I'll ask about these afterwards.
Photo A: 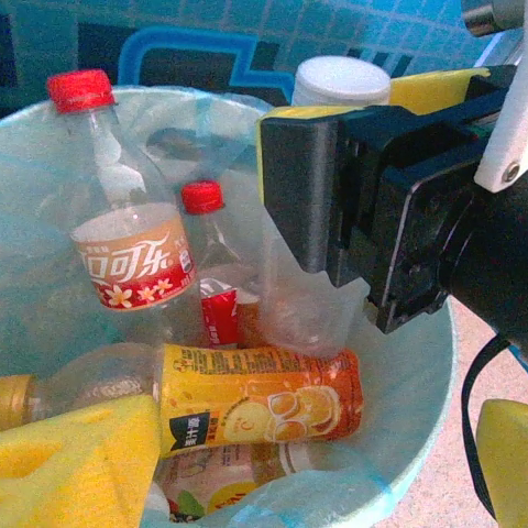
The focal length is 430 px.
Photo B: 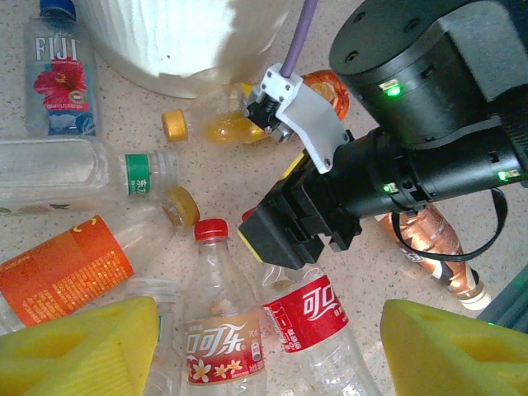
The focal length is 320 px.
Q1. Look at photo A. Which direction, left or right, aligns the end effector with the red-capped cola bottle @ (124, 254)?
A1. left

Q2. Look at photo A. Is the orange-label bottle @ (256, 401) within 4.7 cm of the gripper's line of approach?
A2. no

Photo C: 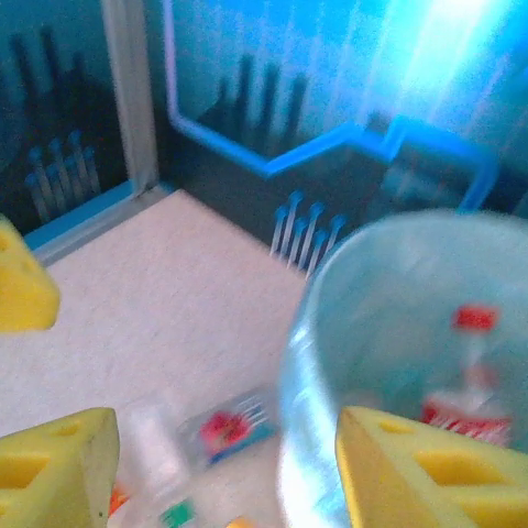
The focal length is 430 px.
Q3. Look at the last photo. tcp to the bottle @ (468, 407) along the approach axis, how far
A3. 18.1 cm

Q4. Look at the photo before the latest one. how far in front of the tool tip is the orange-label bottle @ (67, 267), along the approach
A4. 10.9 cm

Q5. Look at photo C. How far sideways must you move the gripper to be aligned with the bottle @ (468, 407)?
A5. right: 19.0 cm

